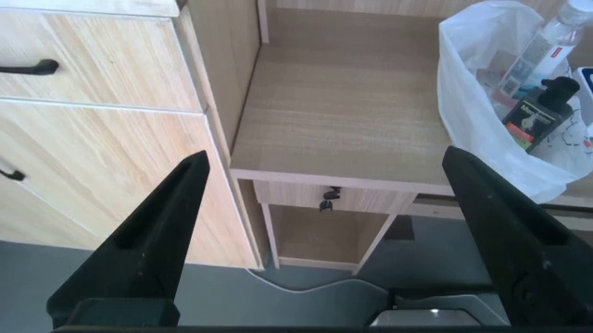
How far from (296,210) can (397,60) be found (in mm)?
605

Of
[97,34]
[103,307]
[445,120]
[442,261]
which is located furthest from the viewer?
[442,261]

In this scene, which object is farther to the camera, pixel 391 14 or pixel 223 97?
pixel 391 14

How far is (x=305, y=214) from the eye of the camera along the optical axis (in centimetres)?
106.2

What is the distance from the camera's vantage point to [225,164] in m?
0.495

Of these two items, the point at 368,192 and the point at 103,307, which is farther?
the point at 368,192

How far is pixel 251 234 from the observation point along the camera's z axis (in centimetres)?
77.3

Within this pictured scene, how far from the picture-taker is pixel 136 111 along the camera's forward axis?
39.7cm

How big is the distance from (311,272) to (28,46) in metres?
0.960

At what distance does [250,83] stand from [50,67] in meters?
0.312

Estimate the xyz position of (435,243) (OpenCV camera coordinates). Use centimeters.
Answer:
(52.4, 26.7, 113.9)

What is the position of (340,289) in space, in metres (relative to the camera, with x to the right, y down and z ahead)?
(0.153, 0.401, 1.047)

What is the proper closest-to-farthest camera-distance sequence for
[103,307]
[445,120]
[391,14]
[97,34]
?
[103,307]
[97,34]
[445,120]
[391,14]

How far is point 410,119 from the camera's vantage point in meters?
0.541

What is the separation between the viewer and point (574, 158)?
1.352ft

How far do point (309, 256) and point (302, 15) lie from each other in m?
0.698

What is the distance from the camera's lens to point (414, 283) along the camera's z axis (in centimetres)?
105.8

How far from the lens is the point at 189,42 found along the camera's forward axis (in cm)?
31.9

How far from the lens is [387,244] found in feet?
3.717

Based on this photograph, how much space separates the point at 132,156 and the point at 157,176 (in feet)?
0.194

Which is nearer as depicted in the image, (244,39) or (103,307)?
(103,307)

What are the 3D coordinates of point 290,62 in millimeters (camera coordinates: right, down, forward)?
(-11, -223, 616)

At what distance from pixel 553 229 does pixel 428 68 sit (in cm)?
61.5
